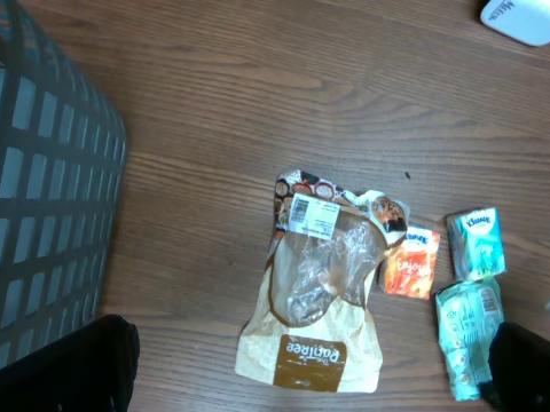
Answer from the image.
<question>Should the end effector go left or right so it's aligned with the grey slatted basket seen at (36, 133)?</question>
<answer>Should be left.</answer>
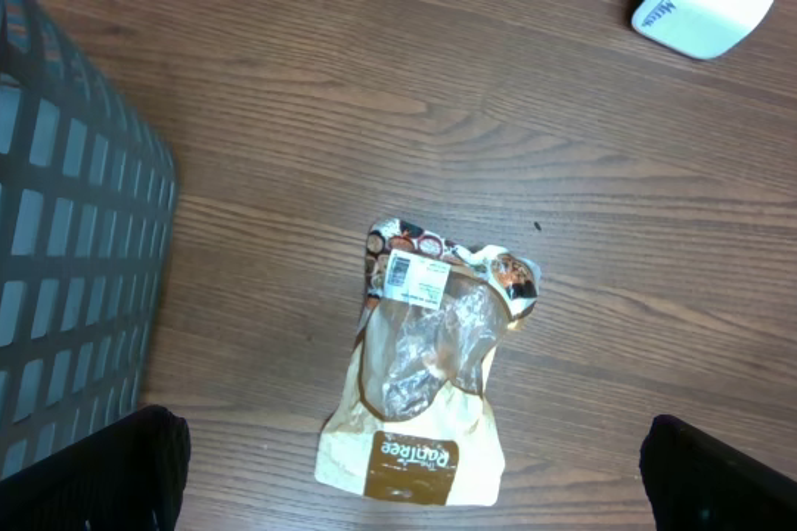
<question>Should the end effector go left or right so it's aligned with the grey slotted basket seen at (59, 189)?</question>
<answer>Should be left.</answer>
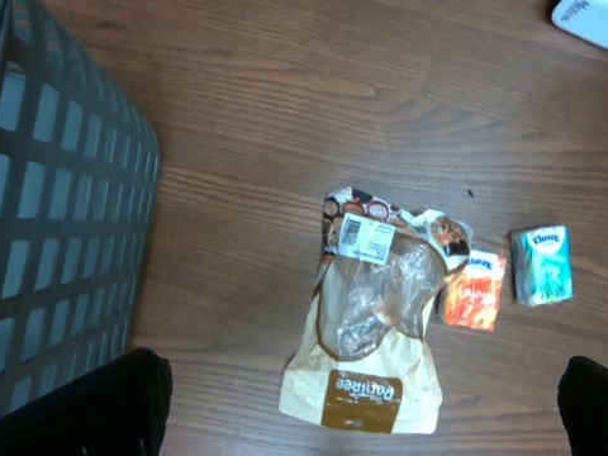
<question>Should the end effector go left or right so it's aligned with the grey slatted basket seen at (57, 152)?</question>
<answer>Should be left.</answer>
